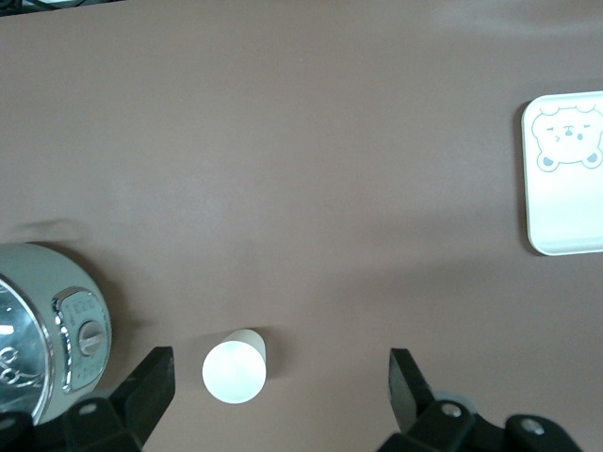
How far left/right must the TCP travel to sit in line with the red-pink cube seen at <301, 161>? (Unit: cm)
I can't spot any red-pink cube.
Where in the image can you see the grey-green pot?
<47, 330>
